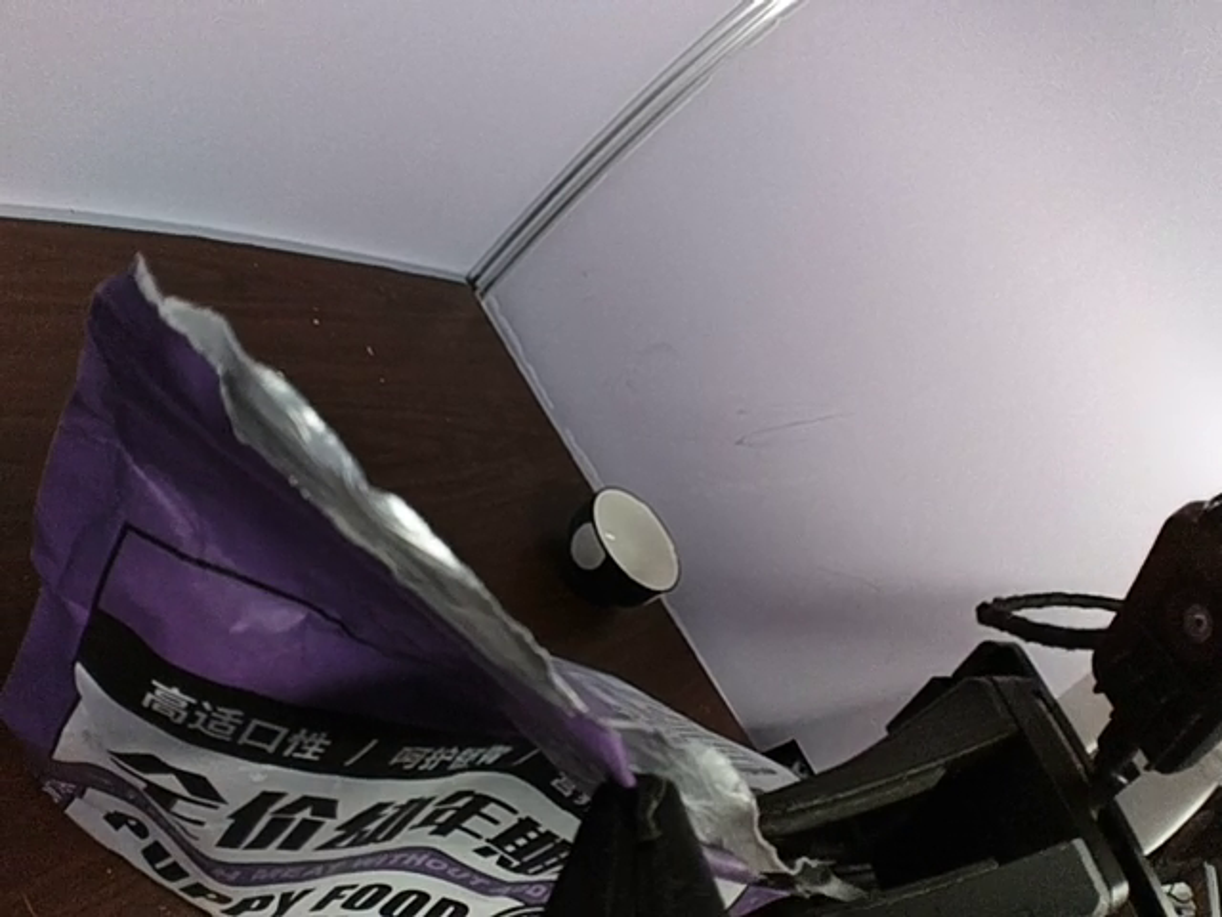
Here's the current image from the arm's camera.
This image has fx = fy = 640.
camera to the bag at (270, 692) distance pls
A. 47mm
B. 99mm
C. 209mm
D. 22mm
B
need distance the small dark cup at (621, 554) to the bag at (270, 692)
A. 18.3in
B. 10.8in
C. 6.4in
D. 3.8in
A
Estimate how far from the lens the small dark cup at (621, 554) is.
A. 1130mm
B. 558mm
B
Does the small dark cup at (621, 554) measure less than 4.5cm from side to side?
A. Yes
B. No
B
